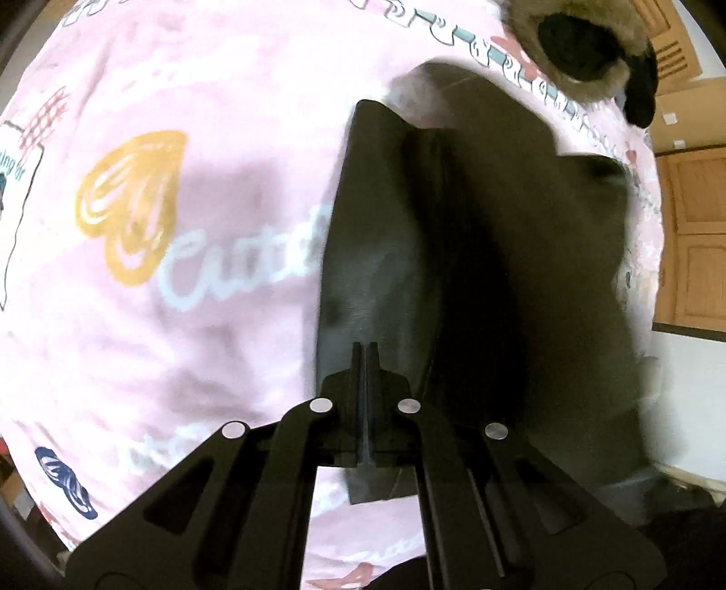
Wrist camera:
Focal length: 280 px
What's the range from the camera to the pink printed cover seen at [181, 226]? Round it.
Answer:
Roughly 20 cm
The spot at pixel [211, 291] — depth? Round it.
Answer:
Roughly 21 cm
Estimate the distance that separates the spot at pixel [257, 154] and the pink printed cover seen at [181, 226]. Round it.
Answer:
Roughly 9 cm
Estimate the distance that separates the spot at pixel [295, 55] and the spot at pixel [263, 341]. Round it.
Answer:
Roughly 28 cm
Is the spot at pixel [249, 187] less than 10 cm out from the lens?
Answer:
Nope
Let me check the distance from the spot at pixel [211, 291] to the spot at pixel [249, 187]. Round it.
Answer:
Roughly 9 cm
